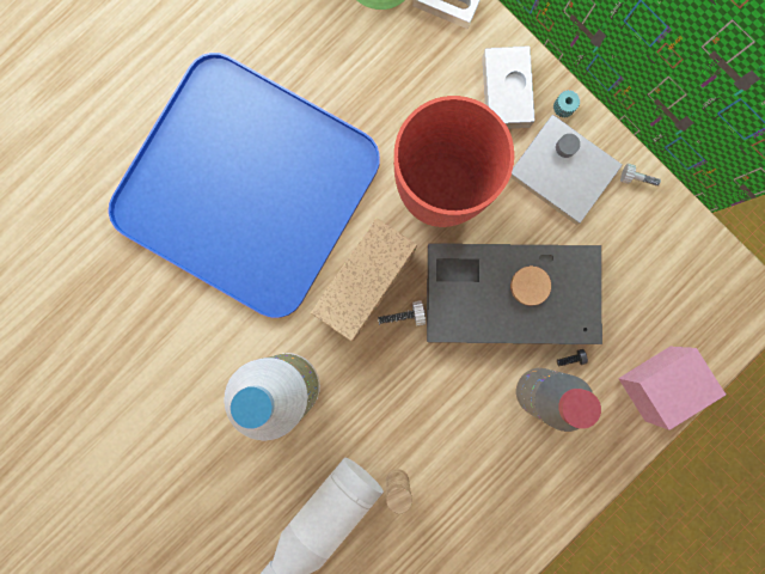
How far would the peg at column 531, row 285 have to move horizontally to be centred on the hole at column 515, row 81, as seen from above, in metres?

0.20

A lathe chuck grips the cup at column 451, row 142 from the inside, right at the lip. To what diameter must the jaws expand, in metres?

0.09

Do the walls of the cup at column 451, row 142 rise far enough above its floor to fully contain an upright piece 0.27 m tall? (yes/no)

no

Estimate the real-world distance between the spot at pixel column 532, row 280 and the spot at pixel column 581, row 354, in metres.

0.09

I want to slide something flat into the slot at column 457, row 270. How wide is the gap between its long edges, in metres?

0.02

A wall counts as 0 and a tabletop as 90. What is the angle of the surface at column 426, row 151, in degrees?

9

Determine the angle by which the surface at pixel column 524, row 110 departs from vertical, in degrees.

90

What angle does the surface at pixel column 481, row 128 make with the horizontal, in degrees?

88

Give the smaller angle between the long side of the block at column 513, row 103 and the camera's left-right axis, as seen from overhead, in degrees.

87

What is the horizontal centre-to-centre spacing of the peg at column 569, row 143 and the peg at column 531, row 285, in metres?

0.14

